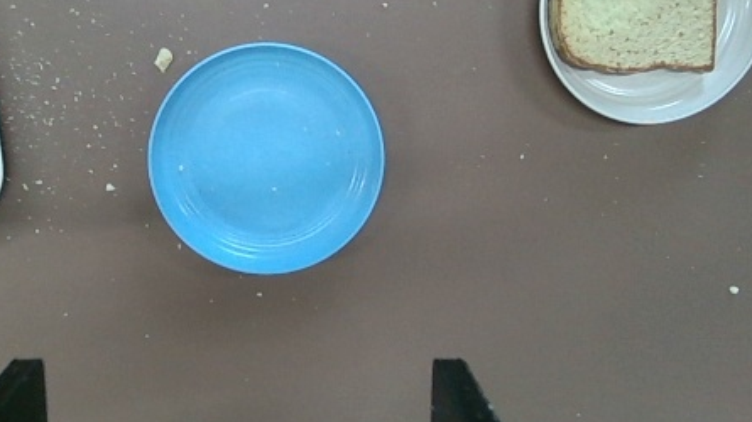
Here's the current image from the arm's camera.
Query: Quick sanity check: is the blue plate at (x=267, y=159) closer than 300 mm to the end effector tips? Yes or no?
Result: No.
